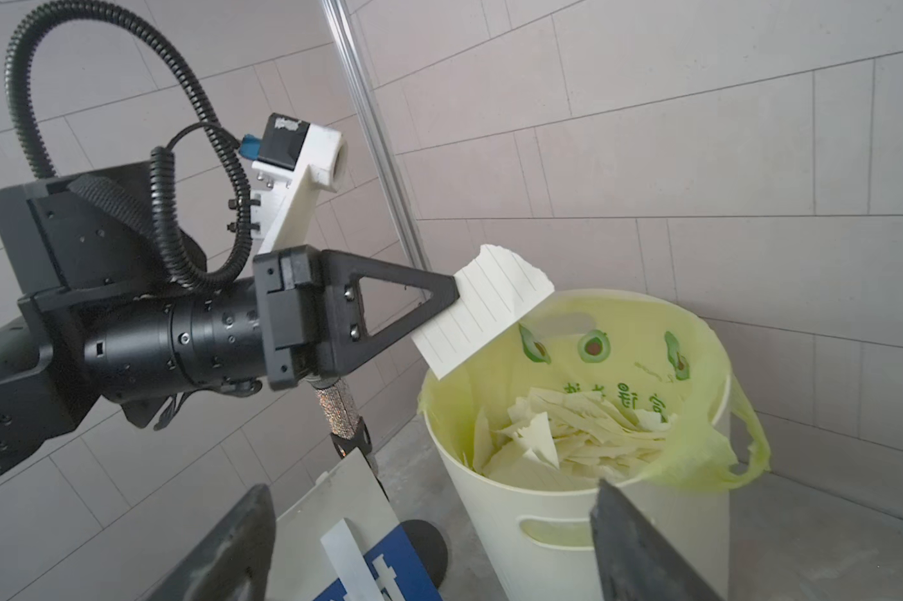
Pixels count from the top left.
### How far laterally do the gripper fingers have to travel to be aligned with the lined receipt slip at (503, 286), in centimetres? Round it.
4 cm to the right

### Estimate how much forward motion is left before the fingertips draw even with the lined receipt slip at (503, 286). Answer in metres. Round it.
0.17 m

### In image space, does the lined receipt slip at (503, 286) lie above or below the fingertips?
above

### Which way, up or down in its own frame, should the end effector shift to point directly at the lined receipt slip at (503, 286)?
down

